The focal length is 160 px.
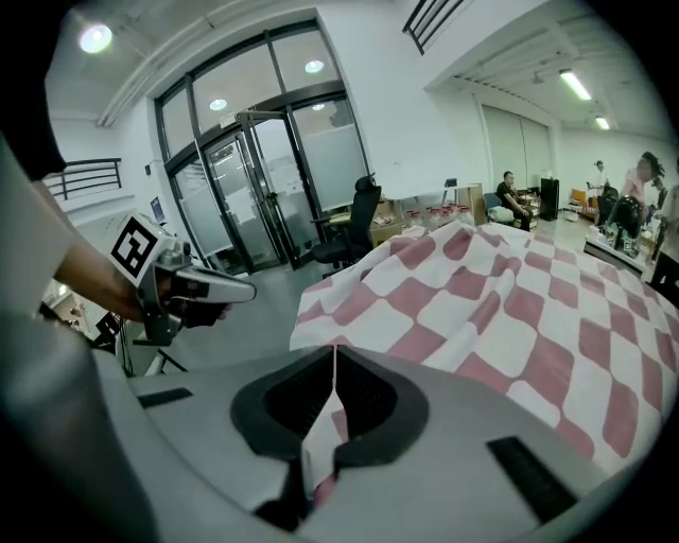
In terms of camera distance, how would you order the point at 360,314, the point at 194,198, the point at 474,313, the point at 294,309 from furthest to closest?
1. the point at 194,198
2. the point at 294,309
3. the point at 360,314
4. the point at 474,313

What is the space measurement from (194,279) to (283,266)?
281.7 cm

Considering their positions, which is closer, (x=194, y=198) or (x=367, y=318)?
(x=367, y=318)

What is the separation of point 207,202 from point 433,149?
13.419ft

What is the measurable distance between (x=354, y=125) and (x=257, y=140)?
1.597m

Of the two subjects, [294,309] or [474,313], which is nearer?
[474,313]

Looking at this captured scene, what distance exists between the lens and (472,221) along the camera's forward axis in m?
1.593

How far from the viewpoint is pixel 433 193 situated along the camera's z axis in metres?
1.953

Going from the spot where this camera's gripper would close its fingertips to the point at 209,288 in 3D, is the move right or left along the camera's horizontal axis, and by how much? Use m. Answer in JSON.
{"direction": "left", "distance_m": 0.146}

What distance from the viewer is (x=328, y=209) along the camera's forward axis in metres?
2.645

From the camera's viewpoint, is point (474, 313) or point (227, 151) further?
point (227, 151)

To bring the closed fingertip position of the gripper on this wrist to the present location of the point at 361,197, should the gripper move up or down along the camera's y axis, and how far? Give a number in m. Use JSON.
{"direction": "up", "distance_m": 0.812}

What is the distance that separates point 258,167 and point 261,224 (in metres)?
0.984

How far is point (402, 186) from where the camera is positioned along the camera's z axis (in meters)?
2.238

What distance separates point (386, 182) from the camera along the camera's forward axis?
222.7 cm

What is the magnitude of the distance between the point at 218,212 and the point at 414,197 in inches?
130.70

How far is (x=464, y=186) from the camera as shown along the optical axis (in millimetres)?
1668

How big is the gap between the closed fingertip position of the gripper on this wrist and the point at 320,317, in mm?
157

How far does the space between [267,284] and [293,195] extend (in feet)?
4.993

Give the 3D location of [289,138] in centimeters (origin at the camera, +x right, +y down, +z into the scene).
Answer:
(-75.7, -205.3, 207.9)

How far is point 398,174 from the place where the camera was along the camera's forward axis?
2.168m

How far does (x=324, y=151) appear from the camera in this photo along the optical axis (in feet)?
7.316

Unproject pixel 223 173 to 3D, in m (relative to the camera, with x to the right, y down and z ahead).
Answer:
(-2.006, -1.673, 2.242)

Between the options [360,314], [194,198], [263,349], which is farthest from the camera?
[194,198]

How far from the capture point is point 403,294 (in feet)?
0.825

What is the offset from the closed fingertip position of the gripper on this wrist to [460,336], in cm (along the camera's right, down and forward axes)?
(14.9, 2.6, 4.2)

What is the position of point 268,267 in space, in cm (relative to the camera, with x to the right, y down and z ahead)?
(-131.0, -0.4, 295.6)
